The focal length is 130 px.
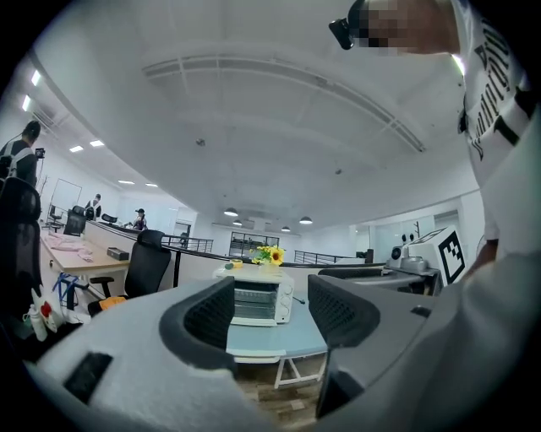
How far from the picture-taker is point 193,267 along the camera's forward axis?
3.478 ft

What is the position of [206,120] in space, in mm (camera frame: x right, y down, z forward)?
(-1391, -2042, 2251)

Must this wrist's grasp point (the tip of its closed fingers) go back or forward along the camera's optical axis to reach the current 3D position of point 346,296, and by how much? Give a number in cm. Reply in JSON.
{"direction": "back", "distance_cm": 5.8}

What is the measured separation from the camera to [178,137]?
242.8 cm

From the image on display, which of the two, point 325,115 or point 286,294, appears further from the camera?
point 325,115

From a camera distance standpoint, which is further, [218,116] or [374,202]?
[374,202]

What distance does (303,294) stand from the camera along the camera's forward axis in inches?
41.12

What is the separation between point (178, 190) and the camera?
3352mm

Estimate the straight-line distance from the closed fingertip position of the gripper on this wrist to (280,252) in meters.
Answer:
0.654

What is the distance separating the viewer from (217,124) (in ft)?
7.836

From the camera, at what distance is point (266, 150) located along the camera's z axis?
121.04 inches

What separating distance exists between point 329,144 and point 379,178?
72.63 inches

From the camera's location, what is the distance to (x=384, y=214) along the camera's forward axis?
2708 millimetres

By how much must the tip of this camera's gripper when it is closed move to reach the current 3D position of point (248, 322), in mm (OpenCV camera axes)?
(-119, 495, 405)

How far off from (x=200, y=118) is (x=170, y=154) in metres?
1.127

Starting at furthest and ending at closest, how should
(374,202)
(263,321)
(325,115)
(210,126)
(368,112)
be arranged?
1. (374,202)
2. (210,126)
3. (325,115)
4. (368,112)
5. (263,321)

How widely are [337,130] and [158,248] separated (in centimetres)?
345.3

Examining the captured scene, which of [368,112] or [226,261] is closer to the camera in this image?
[226,261]

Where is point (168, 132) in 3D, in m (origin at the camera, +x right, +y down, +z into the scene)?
(-2.268, -1.800, 2.108)

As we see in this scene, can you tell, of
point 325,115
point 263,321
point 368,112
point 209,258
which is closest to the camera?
point 263,321

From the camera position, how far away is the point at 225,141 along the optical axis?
2.849 metres

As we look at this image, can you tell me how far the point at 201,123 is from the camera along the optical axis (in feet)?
7.608

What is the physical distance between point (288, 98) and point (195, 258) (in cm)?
279.2

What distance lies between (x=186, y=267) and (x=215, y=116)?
284.8 centimetres

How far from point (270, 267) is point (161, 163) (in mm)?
3267

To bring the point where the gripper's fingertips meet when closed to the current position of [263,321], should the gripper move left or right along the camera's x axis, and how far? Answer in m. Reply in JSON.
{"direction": "left", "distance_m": 0.044}

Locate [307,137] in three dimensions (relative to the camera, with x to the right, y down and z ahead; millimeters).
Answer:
(835, -1708, 2579)
